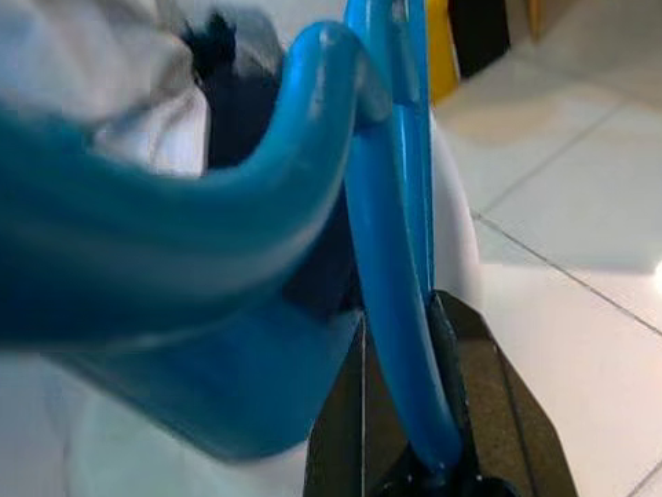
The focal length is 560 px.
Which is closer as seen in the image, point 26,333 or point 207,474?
point 26,333

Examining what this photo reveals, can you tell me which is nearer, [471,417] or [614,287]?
[471,417]

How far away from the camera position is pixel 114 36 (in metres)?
0.300

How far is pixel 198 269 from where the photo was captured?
55 mm

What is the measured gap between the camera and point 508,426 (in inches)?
2.68

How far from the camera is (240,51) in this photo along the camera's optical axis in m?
0.345

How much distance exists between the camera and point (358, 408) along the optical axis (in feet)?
0.234

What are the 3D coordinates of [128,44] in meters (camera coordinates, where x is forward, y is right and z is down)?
(0.299, -0.106, -0.108)

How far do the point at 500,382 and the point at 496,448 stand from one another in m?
0.011

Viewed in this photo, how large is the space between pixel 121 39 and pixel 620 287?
866 mm

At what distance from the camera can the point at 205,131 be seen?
29.9 cm

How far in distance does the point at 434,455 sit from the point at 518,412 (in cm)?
1.3

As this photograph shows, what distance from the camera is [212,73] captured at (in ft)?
1.067

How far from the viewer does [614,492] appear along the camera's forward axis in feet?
2.424

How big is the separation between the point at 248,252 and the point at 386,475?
0.030 meters

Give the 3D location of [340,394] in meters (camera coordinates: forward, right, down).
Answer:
(0.075, 0.001, 0.020)

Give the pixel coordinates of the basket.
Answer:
(204, 380)

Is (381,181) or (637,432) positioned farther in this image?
(637,432)
